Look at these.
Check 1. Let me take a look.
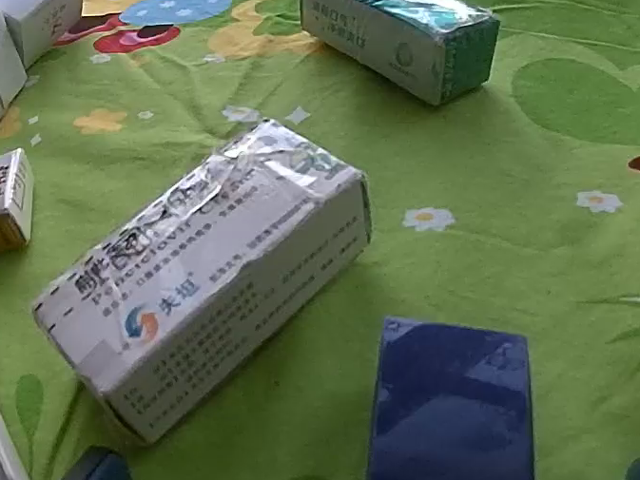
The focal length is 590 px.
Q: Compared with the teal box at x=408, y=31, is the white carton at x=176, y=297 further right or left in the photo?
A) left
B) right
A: A
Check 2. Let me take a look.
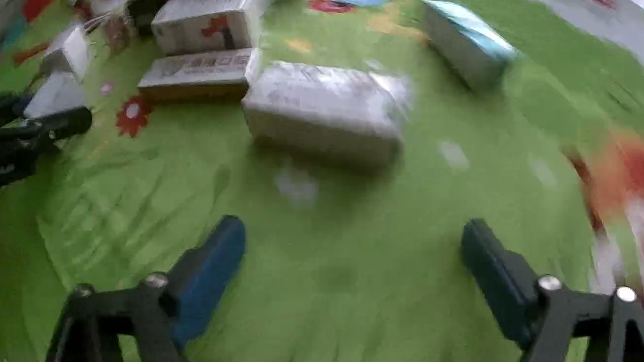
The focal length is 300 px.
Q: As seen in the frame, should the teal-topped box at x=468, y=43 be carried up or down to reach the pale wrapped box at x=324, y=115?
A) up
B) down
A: B
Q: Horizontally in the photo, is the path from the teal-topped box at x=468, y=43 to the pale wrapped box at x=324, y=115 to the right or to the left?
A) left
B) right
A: A
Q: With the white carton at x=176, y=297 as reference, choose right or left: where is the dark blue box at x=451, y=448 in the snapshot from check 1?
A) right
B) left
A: A
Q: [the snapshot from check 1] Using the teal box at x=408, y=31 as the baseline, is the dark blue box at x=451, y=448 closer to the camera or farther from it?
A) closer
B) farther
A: A
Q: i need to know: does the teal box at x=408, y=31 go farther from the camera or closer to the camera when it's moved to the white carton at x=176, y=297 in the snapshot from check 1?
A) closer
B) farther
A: A
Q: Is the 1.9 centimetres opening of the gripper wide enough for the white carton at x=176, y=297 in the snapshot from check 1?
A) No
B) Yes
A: A
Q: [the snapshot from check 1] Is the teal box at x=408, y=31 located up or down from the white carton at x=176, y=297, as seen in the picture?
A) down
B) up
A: B
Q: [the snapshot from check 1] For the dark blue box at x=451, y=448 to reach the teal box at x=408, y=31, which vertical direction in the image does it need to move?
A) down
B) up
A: B
